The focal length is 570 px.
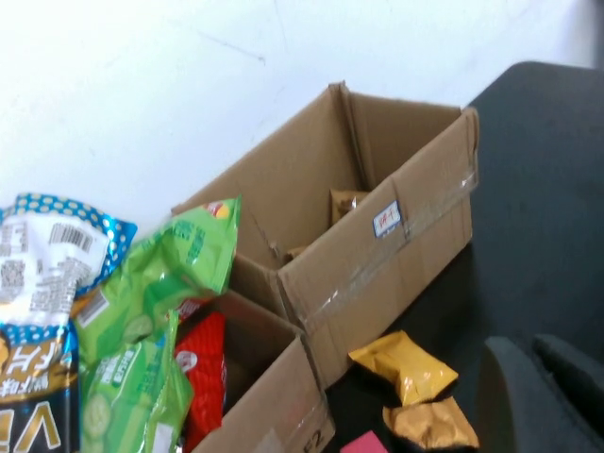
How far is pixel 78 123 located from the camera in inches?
20.12

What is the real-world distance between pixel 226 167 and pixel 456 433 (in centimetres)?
36.3

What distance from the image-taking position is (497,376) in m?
0.10

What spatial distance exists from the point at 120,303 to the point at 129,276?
22 millimetres

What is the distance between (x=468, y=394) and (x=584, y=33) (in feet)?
3.08

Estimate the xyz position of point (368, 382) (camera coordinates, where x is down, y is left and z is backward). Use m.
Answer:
(0.158, -0.074, -0.607)

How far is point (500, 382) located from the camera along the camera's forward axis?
0.10m

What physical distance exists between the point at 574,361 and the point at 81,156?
1.636 feet

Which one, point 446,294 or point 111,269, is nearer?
point 111,269

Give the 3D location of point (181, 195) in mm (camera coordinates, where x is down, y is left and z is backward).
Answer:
(-41, 126, -612)

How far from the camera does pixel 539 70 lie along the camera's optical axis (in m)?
0.98

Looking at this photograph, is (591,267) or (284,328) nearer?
(284,328)

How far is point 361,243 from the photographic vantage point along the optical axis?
1.783 feet

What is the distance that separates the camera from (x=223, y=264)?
0.44 metres

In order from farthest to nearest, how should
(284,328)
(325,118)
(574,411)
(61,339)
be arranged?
(325,118) > (284,328) > (61,339) > (574,411)

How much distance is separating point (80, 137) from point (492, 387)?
1.596 feet

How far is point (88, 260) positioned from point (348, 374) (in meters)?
0.31

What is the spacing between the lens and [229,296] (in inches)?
20.96

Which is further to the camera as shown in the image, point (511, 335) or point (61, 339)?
point (511, 335)

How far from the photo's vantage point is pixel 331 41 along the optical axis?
2.282 feet

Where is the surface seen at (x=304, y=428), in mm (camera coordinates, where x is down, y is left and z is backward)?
(179, -5, -525)

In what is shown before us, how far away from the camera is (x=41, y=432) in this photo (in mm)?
376

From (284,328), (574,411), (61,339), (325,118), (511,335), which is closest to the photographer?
(574,411)
